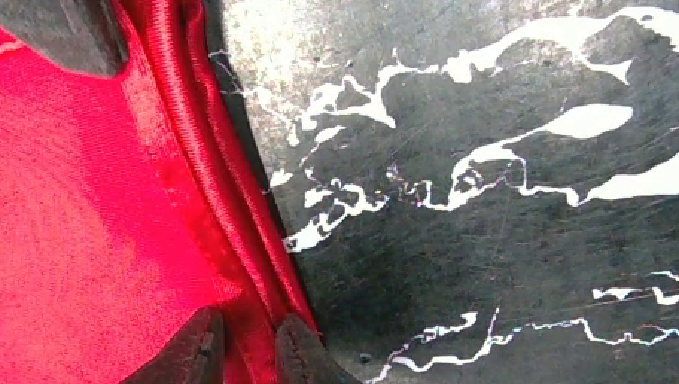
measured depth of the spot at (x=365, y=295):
0.15 m
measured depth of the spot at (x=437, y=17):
0.13 m
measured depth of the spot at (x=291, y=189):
0.14 m
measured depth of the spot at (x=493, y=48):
0.13 m
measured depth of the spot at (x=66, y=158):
0.14 m
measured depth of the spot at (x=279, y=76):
0.14 m
